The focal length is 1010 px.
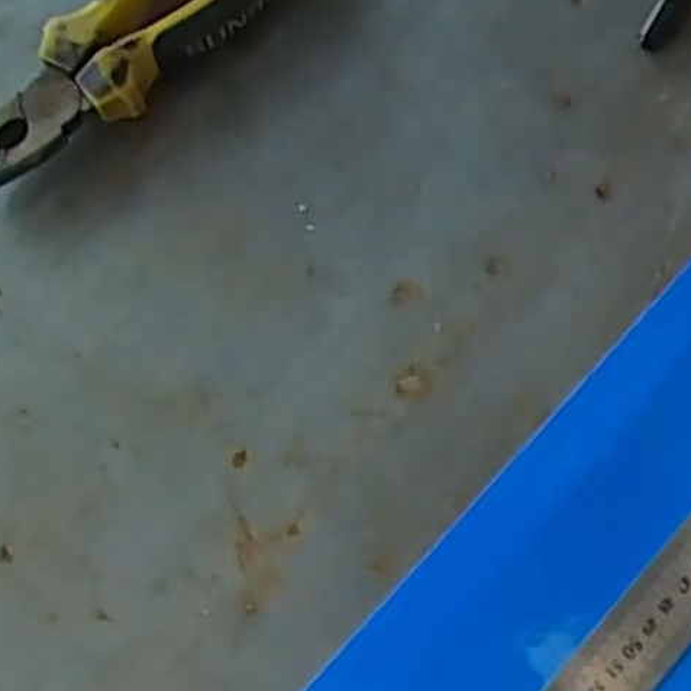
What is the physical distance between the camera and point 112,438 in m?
0.395

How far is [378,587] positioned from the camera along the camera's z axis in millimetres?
380

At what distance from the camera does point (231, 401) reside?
1.305ft

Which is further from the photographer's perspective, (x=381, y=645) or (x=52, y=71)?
(x=52, y=71)

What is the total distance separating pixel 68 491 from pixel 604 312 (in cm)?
22.0

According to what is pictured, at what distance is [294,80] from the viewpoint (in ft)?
1.428

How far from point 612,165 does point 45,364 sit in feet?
0.809

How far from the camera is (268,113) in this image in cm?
43.0

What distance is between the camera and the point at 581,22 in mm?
440

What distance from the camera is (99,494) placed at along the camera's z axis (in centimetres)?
39.0

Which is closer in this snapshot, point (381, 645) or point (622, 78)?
point (381, 645)

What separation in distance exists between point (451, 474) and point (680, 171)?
0.527 feet

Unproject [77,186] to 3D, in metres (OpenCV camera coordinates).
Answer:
(-0.113, -0.067, 0.425)

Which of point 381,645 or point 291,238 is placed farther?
point 291,238

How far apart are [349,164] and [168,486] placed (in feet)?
0.499

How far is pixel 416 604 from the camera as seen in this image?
1.240ft

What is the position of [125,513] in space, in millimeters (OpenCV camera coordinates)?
(-83, 63, 388)

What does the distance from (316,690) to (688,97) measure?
284 mm

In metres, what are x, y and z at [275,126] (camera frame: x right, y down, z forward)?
(-0.030, -0.094, 0.429)

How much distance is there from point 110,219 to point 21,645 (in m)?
0.168

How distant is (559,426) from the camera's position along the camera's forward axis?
389 millimetres
